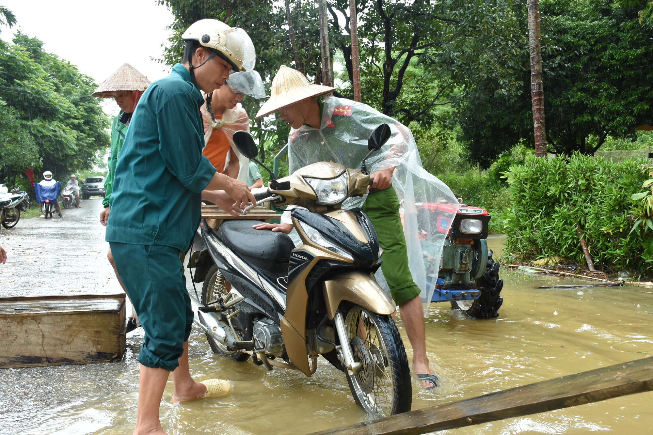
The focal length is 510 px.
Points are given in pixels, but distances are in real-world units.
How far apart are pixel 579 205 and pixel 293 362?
510 centimetres

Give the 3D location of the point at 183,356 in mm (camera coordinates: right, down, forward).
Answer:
(-812, 792, 2893)

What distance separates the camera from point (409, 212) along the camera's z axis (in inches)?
138

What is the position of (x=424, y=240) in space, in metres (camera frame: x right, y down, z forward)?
(0.69, 0.16, 3.55)

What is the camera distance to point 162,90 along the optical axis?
2189 millimetres

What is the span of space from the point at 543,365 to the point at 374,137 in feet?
6.30

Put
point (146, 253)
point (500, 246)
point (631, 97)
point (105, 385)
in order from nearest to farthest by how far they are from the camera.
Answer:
point (146, 253) < point (105, 385) < point (500, 246) < point (631, 97)

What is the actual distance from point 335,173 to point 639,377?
1.74m

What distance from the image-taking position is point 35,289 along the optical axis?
5.90 meters

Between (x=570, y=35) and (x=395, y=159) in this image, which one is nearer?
(x=395, y=159)

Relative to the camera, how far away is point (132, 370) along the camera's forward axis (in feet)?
11.4

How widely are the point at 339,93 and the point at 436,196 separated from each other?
1304 cm

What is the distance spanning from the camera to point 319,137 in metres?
3.38

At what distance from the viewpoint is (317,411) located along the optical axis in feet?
9.05

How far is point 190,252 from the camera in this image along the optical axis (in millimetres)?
3787

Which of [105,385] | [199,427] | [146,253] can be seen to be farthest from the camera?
[105,385]

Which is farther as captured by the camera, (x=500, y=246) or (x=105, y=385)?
(x=500, y=246)

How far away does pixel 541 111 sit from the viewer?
8836 millimetres

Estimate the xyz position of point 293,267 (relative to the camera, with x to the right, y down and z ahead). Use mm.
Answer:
(-176, 263, 2701)

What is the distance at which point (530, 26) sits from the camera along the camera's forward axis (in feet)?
29.0

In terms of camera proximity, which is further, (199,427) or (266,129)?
(266,129)

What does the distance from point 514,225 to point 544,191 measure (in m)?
0.74

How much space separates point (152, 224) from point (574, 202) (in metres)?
5.93
